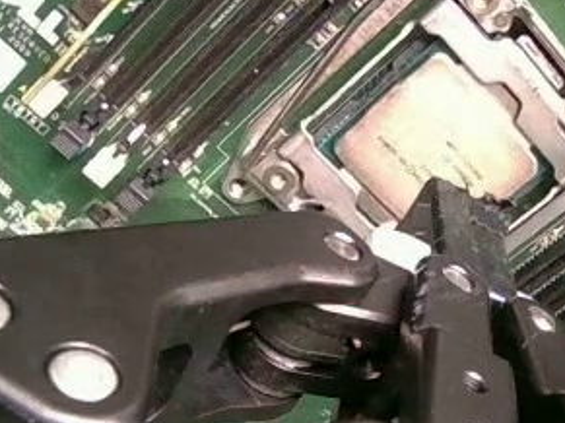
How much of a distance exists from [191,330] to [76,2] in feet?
0.43

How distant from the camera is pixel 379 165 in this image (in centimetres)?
20.1

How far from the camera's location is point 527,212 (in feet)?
0.67

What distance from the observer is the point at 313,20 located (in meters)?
0.19

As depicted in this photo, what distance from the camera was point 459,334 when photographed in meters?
0.10

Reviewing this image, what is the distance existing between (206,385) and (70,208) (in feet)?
0.43

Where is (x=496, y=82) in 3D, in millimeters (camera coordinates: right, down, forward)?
(53, -32, 188)

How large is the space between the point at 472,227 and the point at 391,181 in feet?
0.18

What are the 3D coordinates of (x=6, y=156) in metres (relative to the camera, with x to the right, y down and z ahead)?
(-0.074, -0.015, 0.223)

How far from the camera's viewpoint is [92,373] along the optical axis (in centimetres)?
7.2

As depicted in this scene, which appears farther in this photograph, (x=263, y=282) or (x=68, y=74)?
(x=68, y=74)

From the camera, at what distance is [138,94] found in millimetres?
206

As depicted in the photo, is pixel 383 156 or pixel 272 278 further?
pixel 383 156

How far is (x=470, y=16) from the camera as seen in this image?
0.611ft

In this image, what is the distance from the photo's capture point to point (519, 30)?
0.617 feet

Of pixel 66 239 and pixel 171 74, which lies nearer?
pixel 66 239

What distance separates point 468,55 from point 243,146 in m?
0.07

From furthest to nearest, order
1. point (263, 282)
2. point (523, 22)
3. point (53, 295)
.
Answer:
point (523, 22) → point (263, 282) → point (53, 295)

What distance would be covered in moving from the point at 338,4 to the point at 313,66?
1.7 centimetres

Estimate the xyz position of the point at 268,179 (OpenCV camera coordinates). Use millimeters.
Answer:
(-3, -8, 208)

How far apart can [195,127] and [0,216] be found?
0.213 feet

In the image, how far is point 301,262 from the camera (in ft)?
0.35

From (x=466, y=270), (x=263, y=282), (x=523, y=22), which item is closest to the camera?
(x=263, y=282)
